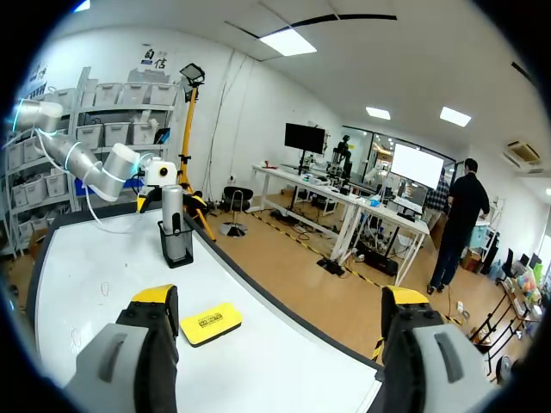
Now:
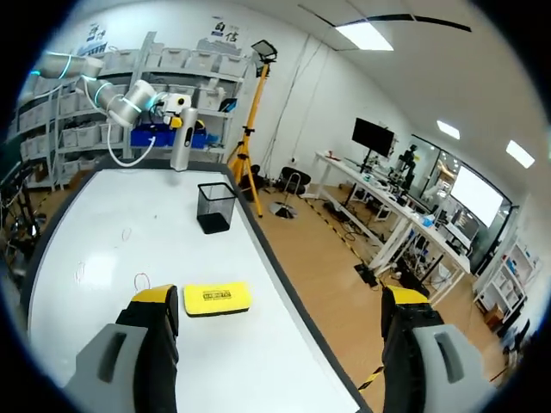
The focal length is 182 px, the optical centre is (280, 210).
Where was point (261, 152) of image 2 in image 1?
[200, 177]
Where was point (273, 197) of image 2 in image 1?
[220, 219]
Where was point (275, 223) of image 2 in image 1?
[229, 243]
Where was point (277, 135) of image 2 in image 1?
[212, 156]
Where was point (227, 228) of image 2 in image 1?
[192, 259]
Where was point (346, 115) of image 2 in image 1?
[275, 123]
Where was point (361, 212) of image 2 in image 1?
[308, 211]
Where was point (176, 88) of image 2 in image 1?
[112, 126]
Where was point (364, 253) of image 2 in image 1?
[322, 247]
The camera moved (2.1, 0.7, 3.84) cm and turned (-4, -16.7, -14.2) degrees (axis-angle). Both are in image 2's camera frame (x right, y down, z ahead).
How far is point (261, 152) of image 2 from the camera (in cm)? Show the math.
In image 1: (200, 177)
Lens distortion: too large to triangulate
Depth by eye ≈ 267.4 cm
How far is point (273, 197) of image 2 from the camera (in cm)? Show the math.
In image 1: (220, 219)
Lens distortion: small
Corrected for the turn = (220, 219) rotated by (4, 16.7, 14.2) degrees = (276, 198)
Shift in x = 276 - 273 = 3 px, too small to triangulate
Depth by eye ≈ 253.2 cm
